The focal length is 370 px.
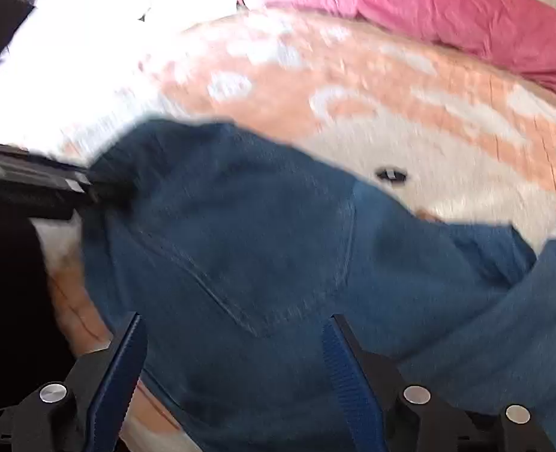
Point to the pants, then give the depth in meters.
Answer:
(298, 255), 0.205 meters

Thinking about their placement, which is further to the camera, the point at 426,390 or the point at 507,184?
the point at 507,184

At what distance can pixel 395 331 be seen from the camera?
0.170 m

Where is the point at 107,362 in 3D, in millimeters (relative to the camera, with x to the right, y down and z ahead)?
(-43, 35, 82)

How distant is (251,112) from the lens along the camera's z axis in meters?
0.378

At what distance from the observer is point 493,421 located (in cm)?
6.7

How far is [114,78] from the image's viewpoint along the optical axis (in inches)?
17.49

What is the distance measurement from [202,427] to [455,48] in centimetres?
90.6

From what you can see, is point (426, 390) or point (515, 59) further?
point (515, 59)

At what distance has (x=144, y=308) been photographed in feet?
0.572

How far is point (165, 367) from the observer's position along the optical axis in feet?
0.533

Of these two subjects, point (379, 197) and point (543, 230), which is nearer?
point (379, 197)

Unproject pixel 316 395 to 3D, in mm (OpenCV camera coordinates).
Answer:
(19, 76, 153)

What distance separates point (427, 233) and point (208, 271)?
0.130 m

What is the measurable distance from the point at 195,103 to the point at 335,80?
18.9 cm

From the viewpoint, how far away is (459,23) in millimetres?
678

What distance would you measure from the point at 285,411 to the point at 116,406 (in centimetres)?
9.3

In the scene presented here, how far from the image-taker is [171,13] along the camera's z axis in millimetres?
1353
